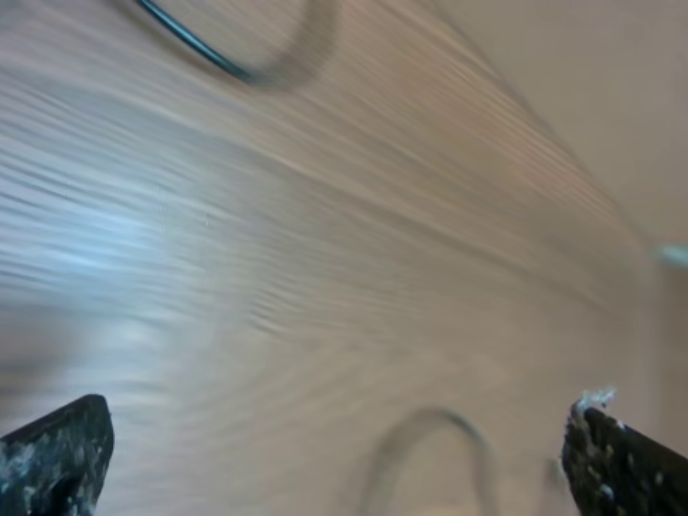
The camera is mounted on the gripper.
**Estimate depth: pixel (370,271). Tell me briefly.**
The camera is 290 mm from pixel (370,271).

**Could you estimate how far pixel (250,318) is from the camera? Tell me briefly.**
It's 227 mm away.

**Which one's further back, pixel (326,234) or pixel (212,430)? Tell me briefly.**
Pixel (326,234) is further away.

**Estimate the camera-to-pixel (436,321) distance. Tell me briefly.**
342 mm or so.

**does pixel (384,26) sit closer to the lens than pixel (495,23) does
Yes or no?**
Yes

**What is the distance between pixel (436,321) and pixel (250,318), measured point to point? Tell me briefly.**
It comes to 163 mm.

